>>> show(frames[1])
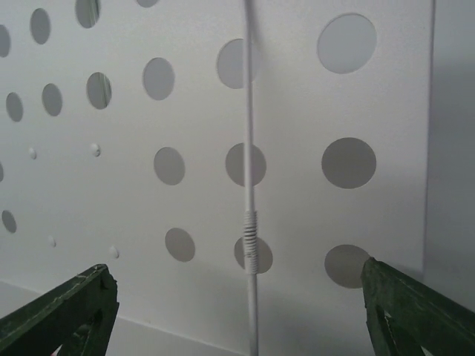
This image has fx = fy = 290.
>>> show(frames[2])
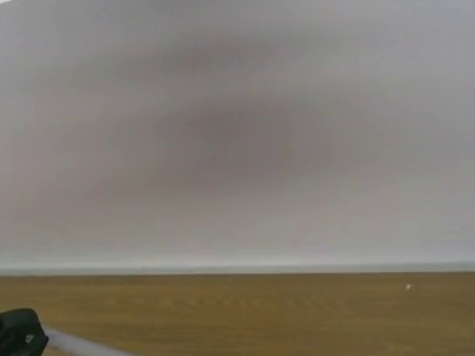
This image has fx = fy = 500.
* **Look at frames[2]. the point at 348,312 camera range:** 64.2 cm
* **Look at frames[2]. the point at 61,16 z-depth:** 62.3 cm
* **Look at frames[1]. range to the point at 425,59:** 9.1 cm
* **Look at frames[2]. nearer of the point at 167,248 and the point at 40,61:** The point at 40,61
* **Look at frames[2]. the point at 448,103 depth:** 59.5 cm
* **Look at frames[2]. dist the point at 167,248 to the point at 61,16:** 36.3 cm
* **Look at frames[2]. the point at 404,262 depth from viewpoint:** 70.5 cm
